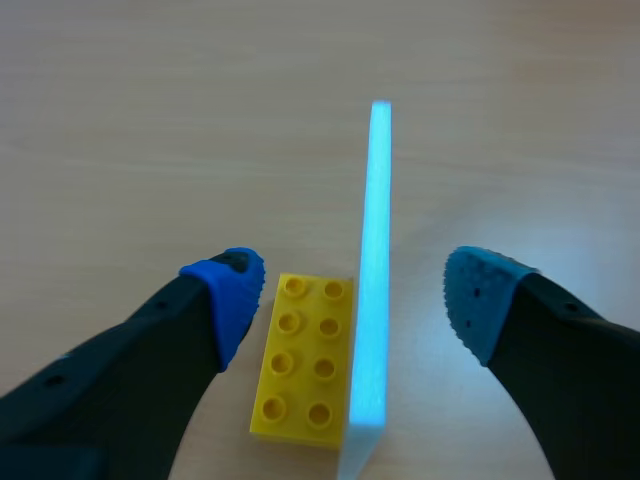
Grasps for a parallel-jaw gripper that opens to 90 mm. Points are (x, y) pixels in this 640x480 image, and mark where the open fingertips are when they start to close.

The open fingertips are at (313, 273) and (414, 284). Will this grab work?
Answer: Yes

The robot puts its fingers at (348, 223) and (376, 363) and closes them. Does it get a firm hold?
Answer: No

